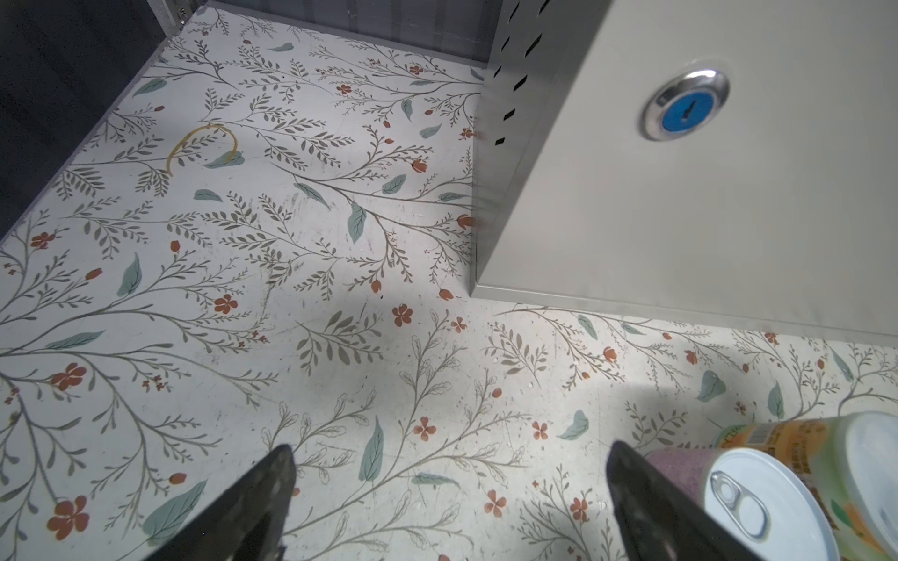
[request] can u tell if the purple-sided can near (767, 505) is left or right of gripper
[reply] right
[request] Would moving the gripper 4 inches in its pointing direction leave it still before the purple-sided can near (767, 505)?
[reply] No
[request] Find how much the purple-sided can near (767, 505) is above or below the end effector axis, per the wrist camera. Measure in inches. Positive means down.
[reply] 4
